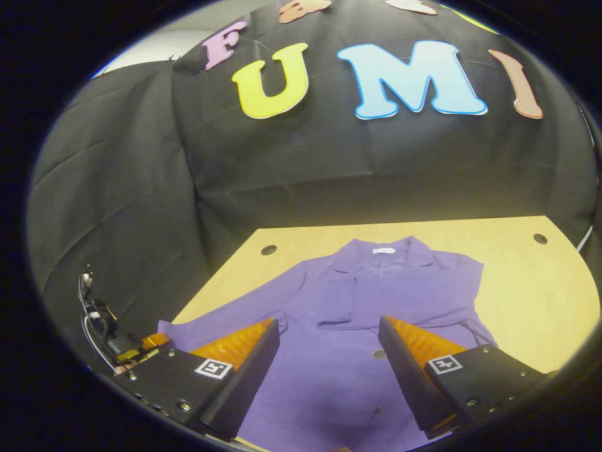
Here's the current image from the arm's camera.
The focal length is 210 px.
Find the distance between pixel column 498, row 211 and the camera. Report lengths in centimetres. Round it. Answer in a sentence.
Measured from the camera, pixel column 498, row 211 is 38 cm away.
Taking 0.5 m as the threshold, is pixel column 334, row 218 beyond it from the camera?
yep
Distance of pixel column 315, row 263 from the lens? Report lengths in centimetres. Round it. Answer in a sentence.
The distance from the camera to pixel column 315, row 263 is 50 cm.
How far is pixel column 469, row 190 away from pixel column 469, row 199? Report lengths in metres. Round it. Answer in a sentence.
In the real scene, pixel column 469, row 190 and pixel column 469, row 199 are separated by 0.03 m, point to point.
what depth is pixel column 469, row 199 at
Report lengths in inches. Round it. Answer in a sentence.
Measured from the camera, pixel column 469, row 199 is 17 in away.
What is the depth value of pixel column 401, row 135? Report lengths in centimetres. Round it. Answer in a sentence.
The camera is separated from pixel column 401, row 135 by 43 cm.
